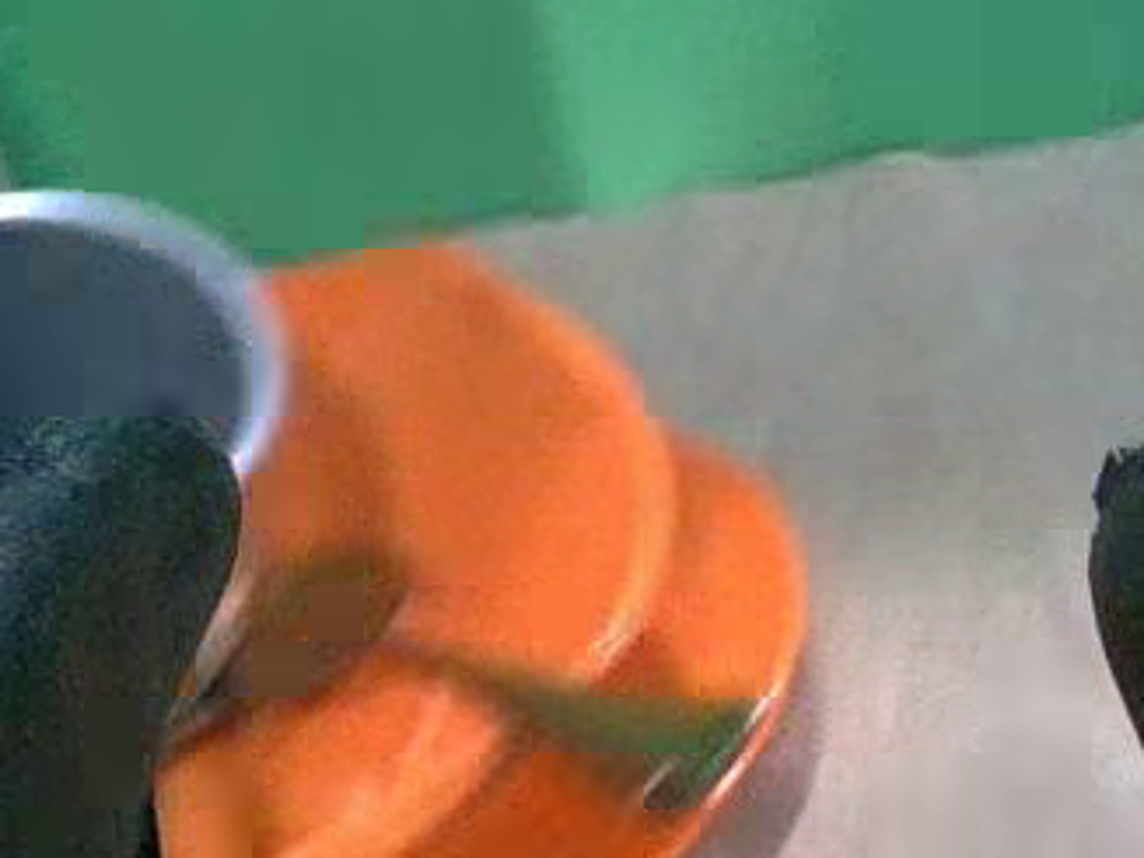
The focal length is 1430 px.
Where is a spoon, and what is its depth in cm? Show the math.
Pixel: (327, 607)
Endpoints: (239, 640), (762, 716)
Size in the image = sqrt((762 - 239)^2 + (716 - 640)^2) = 528 px
Real size ≈ 9.7 cm
Distance = focal length * real size / size in the image = 1430 * 9.7 / 528 = 26.3 cm
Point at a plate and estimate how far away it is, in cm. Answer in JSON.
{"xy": [467, 432], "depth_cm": 28.9}
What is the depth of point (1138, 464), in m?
0.097
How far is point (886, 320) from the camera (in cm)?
38.6
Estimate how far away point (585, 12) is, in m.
0.416
